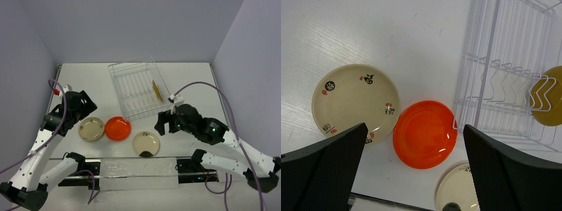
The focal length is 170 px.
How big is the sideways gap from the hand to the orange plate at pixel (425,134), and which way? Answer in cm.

1.4 centimetres right

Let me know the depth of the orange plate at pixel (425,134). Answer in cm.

37.4 centimetres

